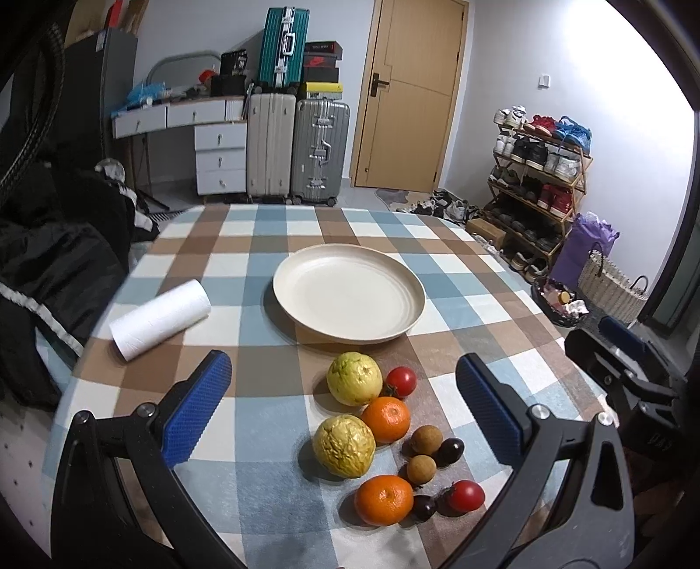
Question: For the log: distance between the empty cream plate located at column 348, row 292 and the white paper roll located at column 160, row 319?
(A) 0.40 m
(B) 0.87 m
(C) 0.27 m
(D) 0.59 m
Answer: (C) 0.27 m

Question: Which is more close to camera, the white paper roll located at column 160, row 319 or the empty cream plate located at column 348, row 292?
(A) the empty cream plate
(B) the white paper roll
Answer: (B) the white paper roll

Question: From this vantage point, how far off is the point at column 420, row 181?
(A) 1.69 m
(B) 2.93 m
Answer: (B) 2.93 m

